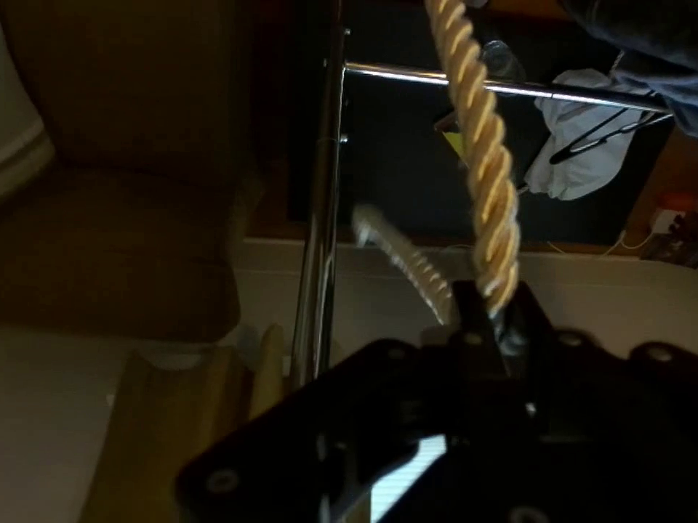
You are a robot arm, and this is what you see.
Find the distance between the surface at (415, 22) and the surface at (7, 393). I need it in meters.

Close to 1.19 m.

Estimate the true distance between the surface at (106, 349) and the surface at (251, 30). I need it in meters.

~0.81 m

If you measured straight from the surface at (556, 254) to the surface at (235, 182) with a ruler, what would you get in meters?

That's roughly 1.30 m.

